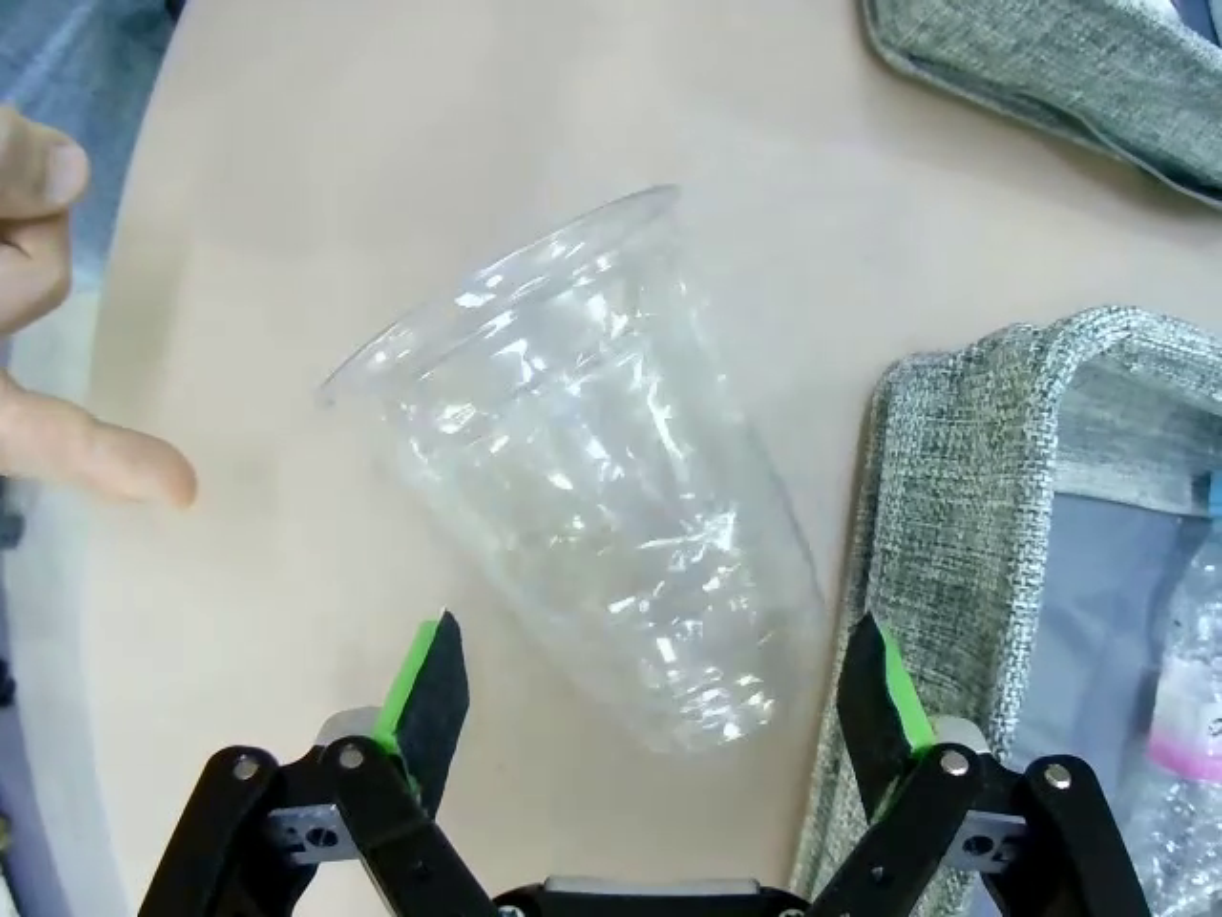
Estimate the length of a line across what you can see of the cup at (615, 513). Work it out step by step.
True size ≈ 15.7 cm
Opposite edges: (486, 268), (736, 741)
Apparent size = √((736 - 486)² + (741 - 268)²) = 535 px
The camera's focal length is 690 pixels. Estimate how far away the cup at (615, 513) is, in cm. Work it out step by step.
Distance from the camera = focal length · true size / apparent size = 690 · 15.7 / 535 = 20.2 cm
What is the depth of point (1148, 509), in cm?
18.7
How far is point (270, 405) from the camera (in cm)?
19.1
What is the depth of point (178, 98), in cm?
18.7
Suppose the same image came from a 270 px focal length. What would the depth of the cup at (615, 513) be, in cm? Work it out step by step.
Distance from the camera = focal length · true size / apparent size = 270 · 15.7 / 535 = 7.9 cm
